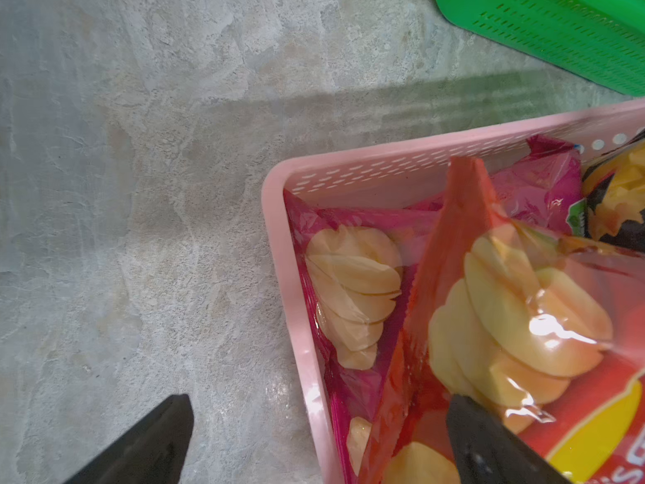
Along the gripper's pointing direction, the green basket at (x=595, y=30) lies ahead of the fingertips by 21.1 cm.
The TCP reaches the magenta bag at (x=338, y=236) after a tool-frame translation of 0.9 cm to the right, 2.5 cm up and 7.4 cm forward.
The alignment correction needed for the green basket in the gripper frame is 22.1 cm to the right and 13.2 cm up.
